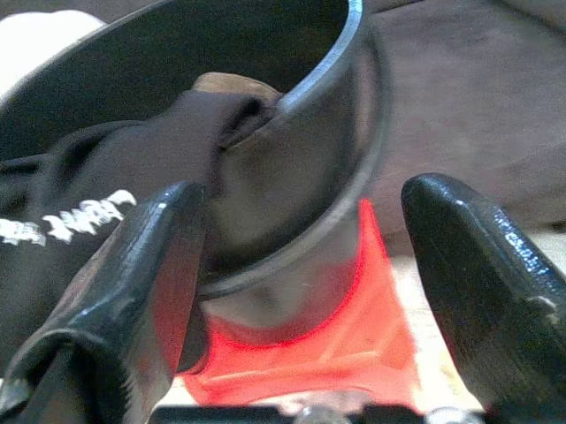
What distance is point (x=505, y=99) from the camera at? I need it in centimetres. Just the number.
54.7

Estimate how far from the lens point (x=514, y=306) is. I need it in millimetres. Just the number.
58

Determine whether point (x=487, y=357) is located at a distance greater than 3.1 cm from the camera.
yes

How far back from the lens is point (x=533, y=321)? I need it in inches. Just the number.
2.2

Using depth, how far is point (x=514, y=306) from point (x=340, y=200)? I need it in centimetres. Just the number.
16.1

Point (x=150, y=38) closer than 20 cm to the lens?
no

